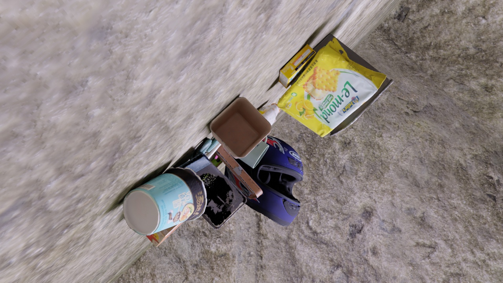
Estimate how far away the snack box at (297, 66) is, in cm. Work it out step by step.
Edge pixels: (310, 46), (280, 83)
True span ≈ 11.5 cm
Apparent span = sqrt((310 - 280)^2 + (83 - 46)^2) = 48 px
Focal length ≈ 360 px
Distance from the camera = focal length * true span / apparent span = 360 * 11.5 / 48 = 86.2 cm
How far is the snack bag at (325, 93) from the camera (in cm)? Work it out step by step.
Edge pixels: (356, 62), (305, 126)
True span ≈ 19.8 cm
Apparent span = sqrt((356 - 305)^2 + (126 - 62)^2) = 82 px
Distance from the camera = focal length * true span / apparent span = 360 * 19.8 / 82 = 86.9 cm
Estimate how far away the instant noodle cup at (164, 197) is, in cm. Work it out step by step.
Edge pixels: (123, 214), (204, 186)
True span ≈ 15.1 cm
Apparent span = sqrt((204 - 123)^2 + (214 - 186)^2) = 86 px
Distance from the camera = focal length * true span / apparent span = 360 * 15.1 / 86 = 63.2 cm
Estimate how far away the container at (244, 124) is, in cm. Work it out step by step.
Edge pixels: (221, 145), (258, 110)
True span ≈ 10.0 cm
Apparent span = sqrt((258 - 221)^2 + (145 - 110)^2) = 51 px
Distance from the camera = focal length * true span / apparent span = 360 * 10.0 / 51 = 70.6 cm
